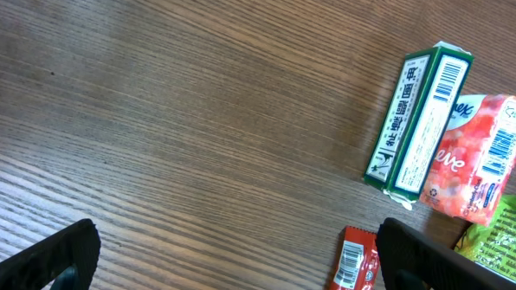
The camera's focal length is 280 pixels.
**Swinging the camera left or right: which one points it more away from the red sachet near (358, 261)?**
Left.

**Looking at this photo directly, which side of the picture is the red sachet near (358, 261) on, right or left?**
Right.

